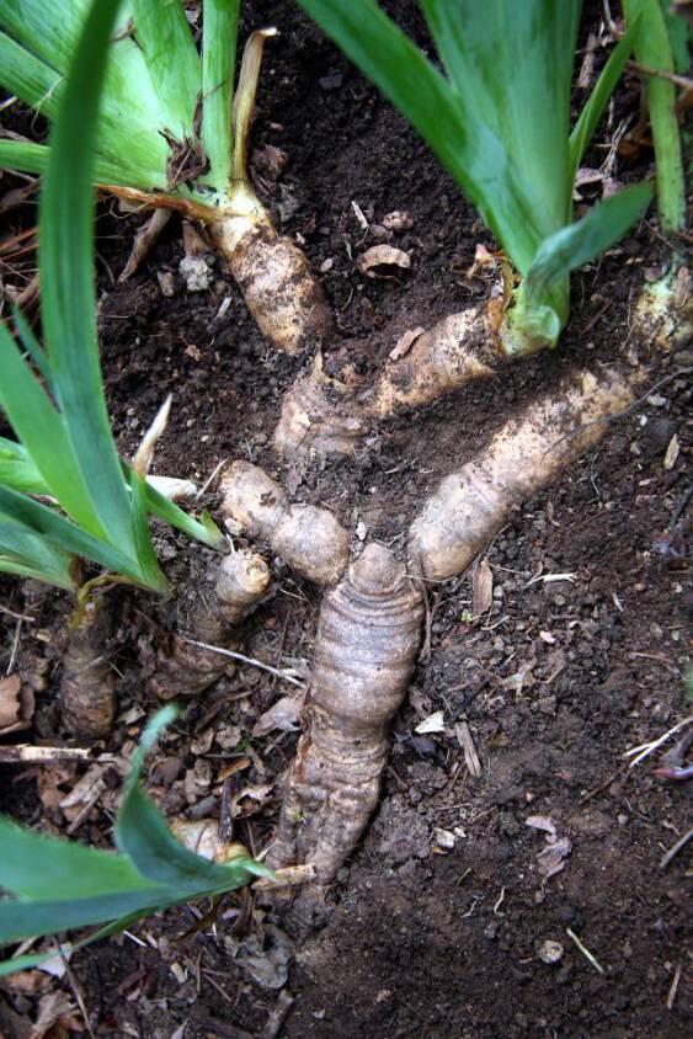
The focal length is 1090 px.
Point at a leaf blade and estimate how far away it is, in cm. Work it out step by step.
Position in the image: (598, 100)
Endpoints: (570, 186), (633, 25)
Apparent size = √((633 − 570)² + (186 − 25)²) = 173 px
Physical size ≈ 5.3 cm
Distance = focal length × physical size ÷ apparent size = 1090 × 5.3 ÷ 173 = 33.4 cm
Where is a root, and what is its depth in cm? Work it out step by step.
Position in the image: (348, 712)
Endpoints: (316, 879), (390, 552)
Apparent size = √((390 − 316)² + (879 − 552)²) = 335 px
Physical size ≈ 12.2 cm
Distance = focal length × physical size ÷ apparent size = 1090 × 12.2 ÷ 335 = 39.7 cm
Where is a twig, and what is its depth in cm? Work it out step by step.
Position in the image: (246, 660)
Endpoints: (182, 637), (302, 682)
Apparent size = √((302 − 182)² + (682 − 637)²) = 128 px
Physical size ≈ 4.8 cm
Distance = focal length × physical size ÷ apparent size = 1090 × 4.8 ÷ 128 = 40.9 cm
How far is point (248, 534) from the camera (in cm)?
41.3
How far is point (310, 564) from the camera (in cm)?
40.1
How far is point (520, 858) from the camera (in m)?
0.370
